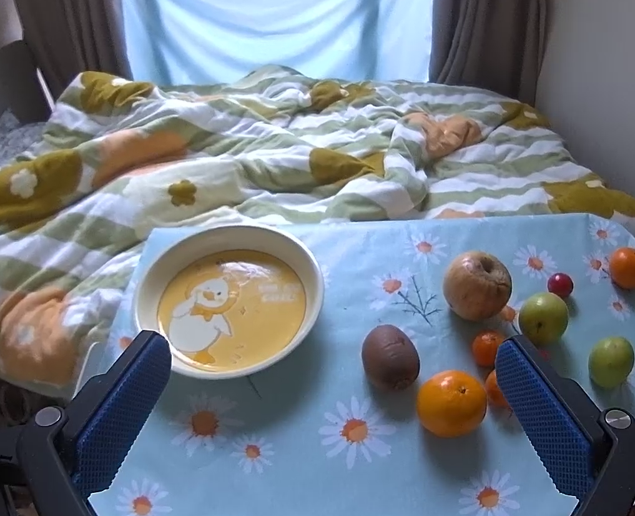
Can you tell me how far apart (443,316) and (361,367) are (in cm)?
10.4

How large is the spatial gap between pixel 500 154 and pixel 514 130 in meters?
0.165

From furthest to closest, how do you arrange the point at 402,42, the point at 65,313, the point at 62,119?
the point at 402,42 > the point at 62,119 > the point at 65,313

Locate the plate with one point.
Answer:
[150, 280]

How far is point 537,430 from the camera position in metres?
0.081

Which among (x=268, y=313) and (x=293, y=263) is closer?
(x=268, y=313)

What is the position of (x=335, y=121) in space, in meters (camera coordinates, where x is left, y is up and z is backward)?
(-0.051, 0.399, -1.079)

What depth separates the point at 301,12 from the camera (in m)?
1.313

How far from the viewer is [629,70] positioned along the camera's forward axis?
2.353ft

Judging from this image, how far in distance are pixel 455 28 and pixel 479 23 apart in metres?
0.099

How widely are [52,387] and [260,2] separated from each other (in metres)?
1.468

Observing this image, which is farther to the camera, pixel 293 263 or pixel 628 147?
pixel 628 147

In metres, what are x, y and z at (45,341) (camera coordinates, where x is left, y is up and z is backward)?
(0.509, -0.167, -0.579)

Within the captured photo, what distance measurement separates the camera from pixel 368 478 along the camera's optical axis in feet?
0.897

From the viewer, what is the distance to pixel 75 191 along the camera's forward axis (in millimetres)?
794

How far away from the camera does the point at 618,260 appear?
37.3cm

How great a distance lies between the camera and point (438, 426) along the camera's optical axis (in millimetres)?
273

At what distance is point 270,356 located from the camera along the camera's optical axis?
0.352 metres
